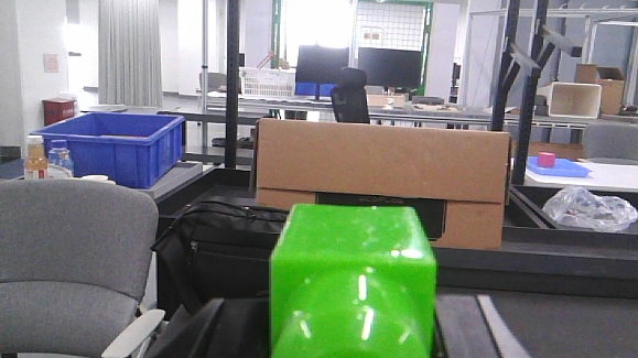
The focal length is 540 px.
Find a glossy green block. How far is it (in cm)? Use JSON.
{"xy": [350, 336], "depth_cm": 8.0}
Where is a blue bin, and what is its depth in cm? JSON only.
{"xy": [108, 147], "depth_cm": 152.1}
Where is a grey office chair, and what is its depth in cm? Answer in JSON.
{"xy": [72, 270], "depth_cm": 123.8}
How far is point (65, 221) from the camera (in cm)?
124.1
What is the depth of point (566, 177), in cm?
217.5
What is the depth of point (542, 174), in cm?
220.6
